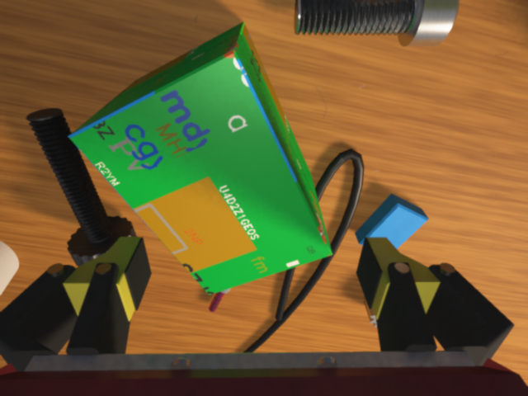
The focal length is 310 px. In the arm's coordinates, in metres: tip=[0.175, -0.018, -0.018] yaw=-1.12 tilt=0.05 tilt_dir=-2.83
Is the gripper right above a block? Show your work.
Block: pixel (393, 221)
Spot straight below the gripper: (255, 242)
Gap right in the image ≈ 0.087 m
Gap up in the image ≈ -0.036 m, after correcting for the viewing angle (in raw pixels, the point is above the landing spot)
Image right, in the arm's axes = (cos(yaw), sin(yaw)) = (cos(-1.12), sin(-1.12)) = (0.436, -0.900)
Image up, in the arm's axes = (-sin(yaw), cos(yaw)) = (0.900, 0.436)
Move = gap right × image right + gap up × image up = 0.087 × (0.436, -0.900) + (-0.036) × (0.900, 0.436) = (0.006, -0.094) m
Goal = tip + move = (0.175, -0.018) + (0.006, -0.094) = (0.181, -0.112) m
Distance to move = √(0.006² + (-0.094)²) = 0.094 m
Lined up (within 0.02 m)? 0.094 ≥ 0.02, so no
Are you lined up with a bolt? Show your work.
Bolt: pixel (379, 18)
Spot straight below the gripper: (255, 242)
Gap right in the image ≈ 0.051 m
Gap up in the image ≈ 0.078 m
Image right, in the arm's axes = (cos(yaw), sin(yaw)) = (cos(-1.12), sin(-1.12)) = (0.436, -0.900)
Image up, in the arm's axes = (-sin(yaw), cos(yaw)) = (0.900, 0.436)
Move = gap right × image right + gap up × image up = 0.051 × (0.436, -0.900) + 0.078 × (0.900, 0.436) = (0.092, -0.012) m
Goal = tip + move = (0.175, -0.018) + (0.092, -0.012) = (0.267, -0.030) m
Distance to move = √(0.092² + (-0.012)²) = 0.093 m
Lined up (within 0.02 m)? 0.093 ≥ 0.02, so no
